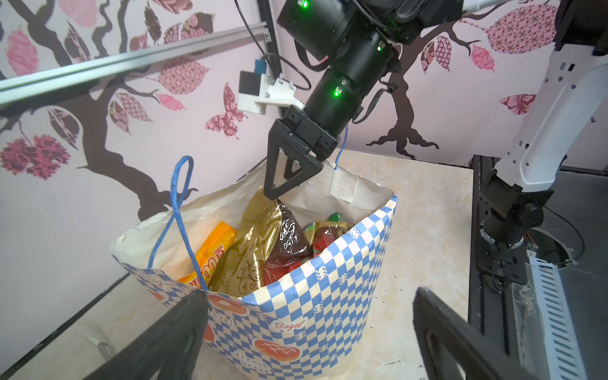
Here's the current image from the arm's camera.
Horizontally, is the gripper to the left or right of the blue-and-white checked paper bag located at (x=283, y=331) in the frame?
A. right B. left
Answer:
A. right
Does the orange packet located at (x=222, y=236) show up to the left of the hand in the frame?
A. Yes B. No
Answer:
A. Yes
Does 12 cm of forward motion undershoot the blue-and-white checked paper bag located at (x=283, y=331), in terms of where the gripper's fingertips end up?
A. No B. Yes
Answer:
A. No
To get to the blue-and-white checked paper bag located at (x=283, y=331), does the orange packet located at (x=222, y=236) need to travel up or down in the frame?
A. up B. down
Answer:
B. down
The orange packet located at (x=222, y=236) stays put while the blue-and-white checked paper bag located at (x=283, y=331) is moved to it. Is that move closer to the camera or farther from the camera?
A. farther B. closer
Answer:
A. farther
